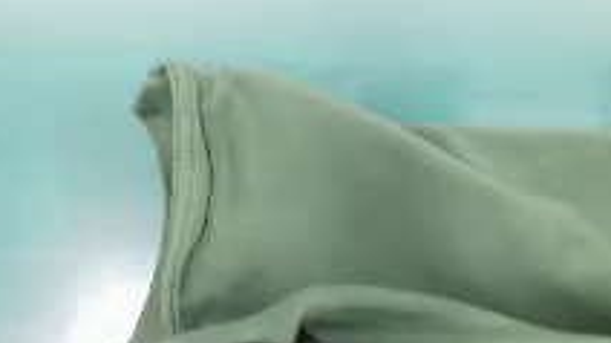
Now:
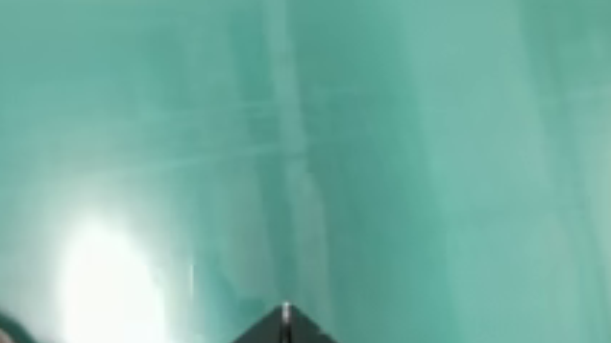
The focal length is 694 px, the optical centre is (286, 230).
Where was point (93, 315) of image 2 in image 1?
out of view
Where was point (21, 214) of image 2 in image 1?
out of view
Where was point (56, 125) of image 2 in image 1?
out of view
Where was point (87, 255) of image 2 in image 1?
out of view
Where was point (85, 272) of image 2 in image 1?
out of view
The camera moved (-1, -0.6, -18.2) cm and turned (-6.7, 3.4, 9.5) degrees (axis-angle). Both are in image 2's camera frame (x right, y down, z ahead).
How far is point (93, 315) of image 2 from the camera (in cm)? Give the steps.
Match in image 1: out of view, so can't triangulate
Depth by eye ≈ 45.3 cm
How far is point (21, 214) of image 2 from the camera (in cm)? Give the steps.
Match in image 1: out of view, so can't triangulate
Depth by eye ≈ 45.1 cm
